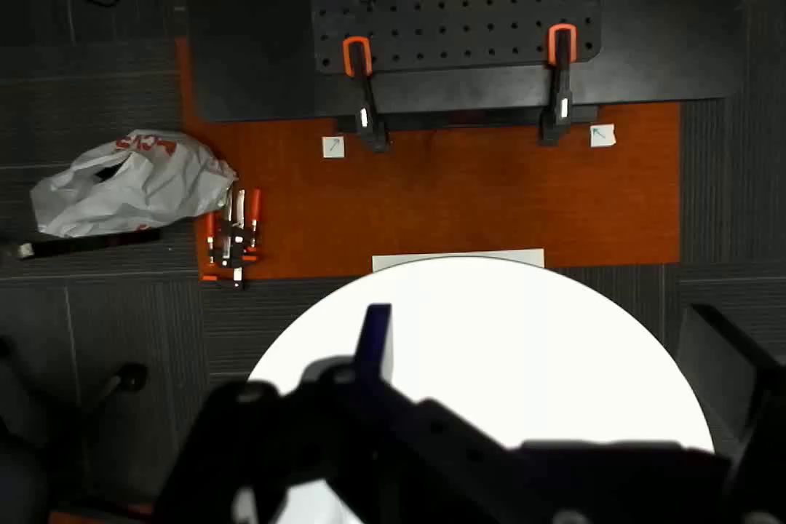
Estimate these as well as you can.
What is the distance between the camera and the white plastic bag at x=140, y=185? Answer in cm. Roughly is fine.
112 cm.

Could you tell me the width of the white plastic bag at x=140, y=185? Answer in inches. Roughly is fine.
8 in.

